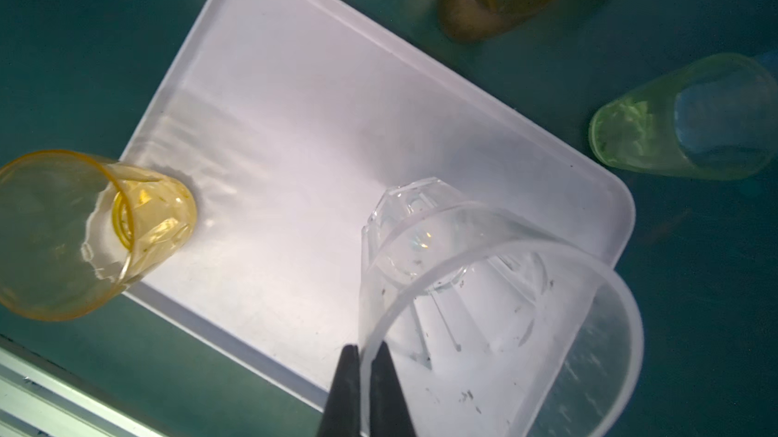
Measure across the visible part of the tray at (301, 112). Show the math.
True size ≈ 27.9 cm
Edge pixels: (260, 374), (448, 70)
Size in the image = √((448 - 260)² + (374 - 70)²) = 357 px
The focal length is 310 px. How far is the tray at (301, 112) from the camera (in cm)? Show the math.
Distance from the camera = focal length × true size / size in the image = 310 × 27.9 / 357 = 24.2 cm
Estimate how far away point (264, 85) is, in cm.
25.6
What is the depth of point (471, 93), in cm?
25.9
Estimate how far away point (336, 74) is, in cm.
25.8
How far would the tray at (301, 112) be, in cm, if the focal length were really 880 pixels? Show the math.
Distance from the camera = focal length × true size / size in the image = 880 × 27.9 / 357 = 68.8 cm
